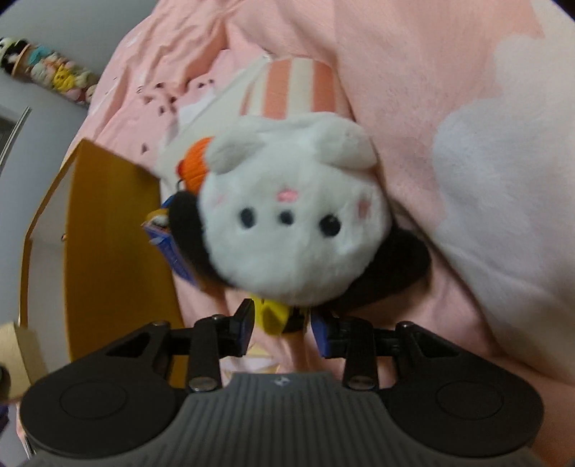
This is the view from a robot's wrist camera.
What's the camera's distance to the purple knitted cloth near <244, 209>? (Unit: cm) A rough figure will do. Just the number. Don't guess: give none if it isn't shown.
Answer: none
